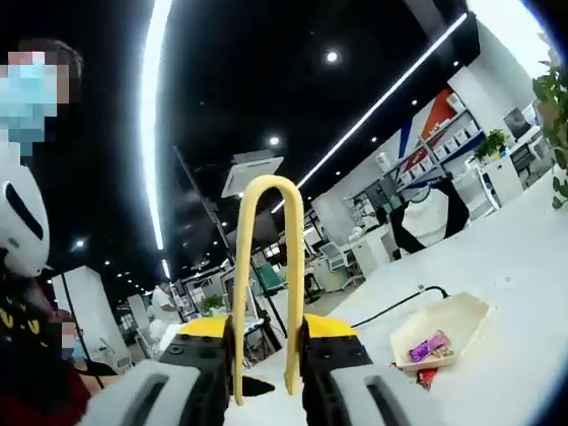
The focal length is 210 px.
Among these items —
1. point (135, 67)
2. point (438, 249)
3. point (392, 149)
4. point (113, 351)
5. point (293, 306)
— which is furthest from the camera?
point (392, 149)

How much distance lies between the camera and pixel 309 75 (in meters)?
2.450

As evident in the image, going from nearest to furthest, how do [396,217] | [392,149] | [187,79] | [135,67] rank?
[396,217] → [135,67] → [187,79] → [392,149]

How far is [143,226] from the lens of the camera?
3.441m

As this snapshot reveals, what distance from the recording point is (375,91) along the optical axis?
3137mm

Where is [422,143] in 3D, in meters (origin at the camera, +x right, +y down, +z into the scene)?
(3.086, -1.539, 3.816)

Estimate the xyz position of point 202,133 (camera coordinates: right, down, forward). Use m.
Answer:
(-1.082, -1.089, 2.592)

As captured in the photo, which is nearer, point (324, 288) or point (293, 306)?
point (293, 306)

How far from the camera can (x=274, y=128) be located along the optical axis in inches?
123.68

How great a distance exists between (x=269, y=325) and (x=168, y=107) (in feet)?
7.902

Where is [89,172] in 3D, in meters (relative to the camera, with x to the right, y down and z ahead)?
(-2.494, -0.557, 1.872)

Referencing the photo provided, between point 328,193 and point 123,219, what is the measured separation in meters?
5.168

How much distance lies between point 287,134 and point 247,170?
0.922m

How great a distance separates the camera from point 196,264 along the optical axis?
17.119 feet

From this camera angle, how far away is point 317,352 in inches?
2.75

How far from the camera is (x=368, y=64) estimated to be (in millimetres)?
2504

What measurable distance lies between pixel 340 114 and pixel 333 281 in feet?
10.466

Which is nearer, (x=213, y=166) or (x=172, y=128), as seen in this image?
(x=172, y=128)

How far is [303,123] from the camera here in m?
3.314

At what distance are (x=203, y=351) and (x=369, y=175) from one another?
5.811m

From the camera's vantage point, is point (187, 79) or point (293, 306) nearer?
point (293, 306)

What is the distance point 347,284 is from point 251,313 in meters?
3.729

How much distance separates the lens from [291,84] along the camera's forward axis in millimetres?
2500
